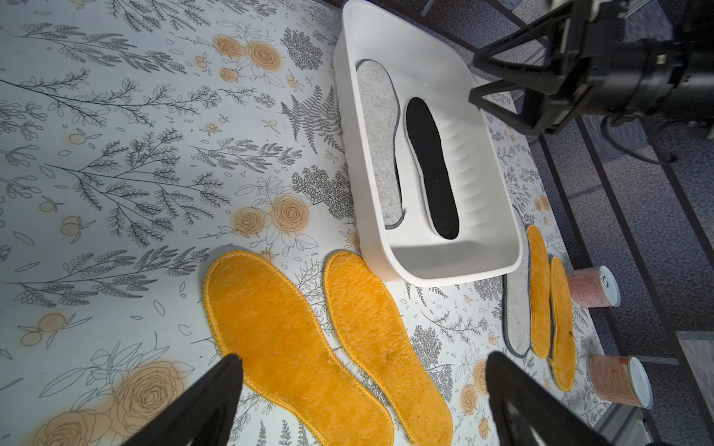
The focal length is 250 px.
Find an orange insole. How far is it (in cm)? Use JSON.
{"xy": [261, 316], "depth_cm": 22.1}
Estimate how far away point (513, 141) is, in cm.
60.5
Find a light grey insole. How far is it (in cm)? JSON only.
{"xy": [378, 95], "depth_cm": 36.9}
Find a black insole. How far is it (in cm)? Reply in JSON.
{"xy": [422, 132], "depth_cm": 40.9}
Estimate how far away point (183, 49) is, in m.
0.26
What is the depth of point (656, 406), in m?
0.53
